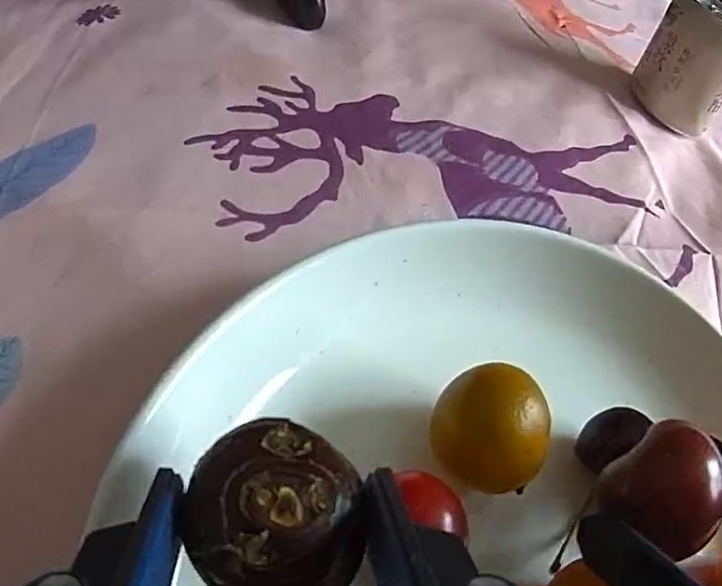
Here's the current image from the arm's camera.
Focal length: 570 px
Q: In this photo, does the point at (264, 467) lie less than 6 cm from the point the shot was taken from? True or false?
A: False
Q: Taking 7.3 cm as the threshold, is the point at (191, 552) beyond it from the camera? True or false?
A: True
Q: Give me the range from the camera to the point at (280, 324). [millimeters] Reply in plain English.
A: In camera coordinates, the point at (280, 324) has a depth of 158 mm.
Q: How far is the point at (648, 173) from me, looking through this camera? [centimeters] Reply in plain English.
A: The point at (648, 173) is at a depth of 28.9 cm.
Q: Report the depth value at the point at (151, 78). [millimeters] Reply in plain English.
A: The point at (151, 78) lies at roughly 252 mm from the camera.
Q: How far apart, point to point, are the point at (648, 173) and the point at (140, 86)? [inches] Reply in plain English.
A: The distance of the point at (648, 173) from the point at (140, 86) is about 10.6 in.
